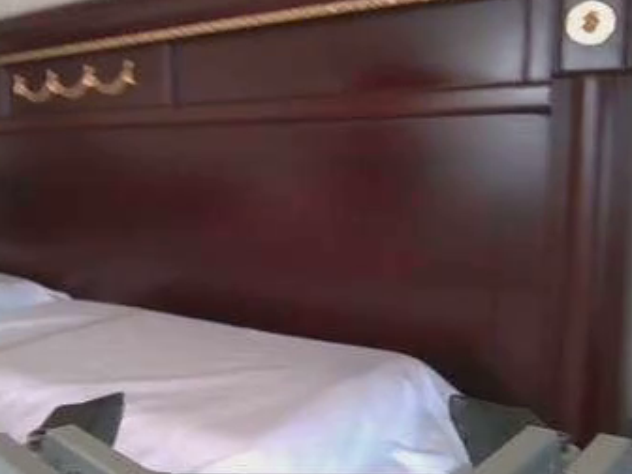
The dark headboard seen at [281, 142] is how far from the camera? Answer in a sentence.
It's about 105.8 cm away.
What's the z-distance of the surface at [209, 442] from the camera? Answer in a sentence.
I'd estimate 61.7 cm.
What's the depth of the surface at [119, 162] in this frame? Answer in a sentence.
The surface at [119, 162] sits about 125.8 cm away.
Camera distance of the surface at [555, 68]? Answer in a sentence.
I'd say 80.7 cm.
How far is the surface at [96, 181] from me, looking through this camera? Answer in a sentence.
It's about 129.7 cm away.
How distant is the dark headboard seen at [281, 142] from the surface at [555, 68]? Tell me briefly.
Looks like 39.7 cm.
